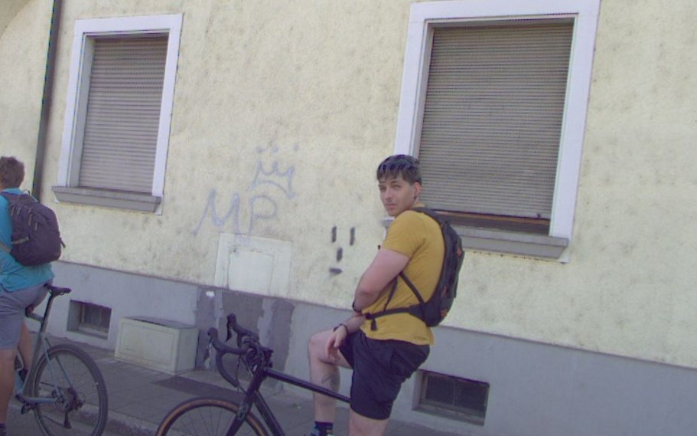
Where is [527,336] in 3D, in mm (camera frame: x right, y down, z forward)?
(1432, 943, 6582)

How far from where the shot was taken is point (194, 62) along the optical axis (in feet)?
25.8

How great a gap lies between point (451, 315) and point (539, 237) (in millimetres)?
2989

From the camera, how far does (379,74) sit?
7.18m

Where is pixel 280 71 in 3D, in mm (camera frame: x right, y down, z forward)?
(-683, -1392, 7512)

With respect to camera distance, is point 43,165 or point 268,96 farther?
point 43,165

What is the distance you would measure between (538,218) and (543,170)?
385mm

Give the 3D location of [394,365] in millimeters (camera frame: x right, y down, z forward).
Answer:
(198, 647, 3539)

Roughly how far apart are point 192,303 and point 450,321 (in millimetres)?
4418

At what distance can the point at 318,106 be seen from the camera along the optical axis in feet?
24.1

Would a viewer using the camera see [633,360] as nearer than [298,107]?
Yes

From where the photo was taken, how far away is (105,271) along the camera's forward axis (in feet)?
26.4

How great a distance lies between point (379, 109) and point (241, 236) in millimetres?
1809

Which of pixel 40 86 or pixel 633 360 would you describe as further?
pixel 40 86

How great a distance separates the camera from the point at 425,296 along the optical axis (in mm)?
3598

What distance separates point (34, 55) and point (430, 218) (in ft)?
22.5

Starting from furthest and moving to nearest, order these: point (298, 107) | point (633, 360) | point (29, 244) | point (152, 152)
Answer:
point (152, 152)
point (298, 107)
point (633, 360)
point (29, 244)

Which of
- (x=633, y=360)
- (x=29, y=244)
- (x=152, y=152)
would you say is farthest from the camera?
(x=152, y=152)

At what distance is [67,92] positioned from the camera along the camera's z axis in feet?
27.9

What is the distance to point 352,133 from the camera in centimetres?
722

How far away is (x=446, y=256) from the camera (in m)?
3.65

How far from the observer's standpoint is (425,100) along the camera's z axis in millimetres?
7137

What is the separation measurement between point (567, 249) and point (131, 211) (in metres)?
4.38
